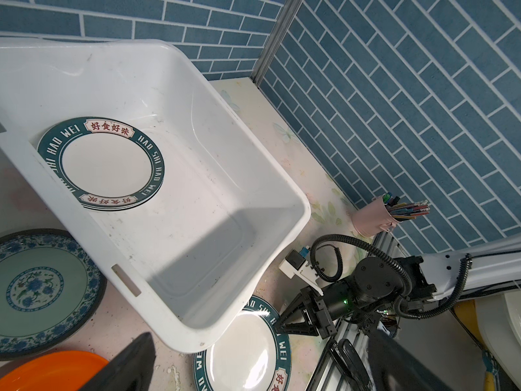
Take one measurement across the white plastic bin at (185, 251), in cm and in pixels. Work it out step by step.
True span ≈ 41.6 cm
Opposite edges: (38, 39), (252, 291)
Span in pixels = sqrt((252 - 38)^2 + (291 - 39)^2) = 331 px
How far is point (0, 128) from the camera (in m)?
0.23
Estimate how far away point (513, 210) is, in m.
0.59
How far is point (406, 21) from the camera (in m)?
0.56
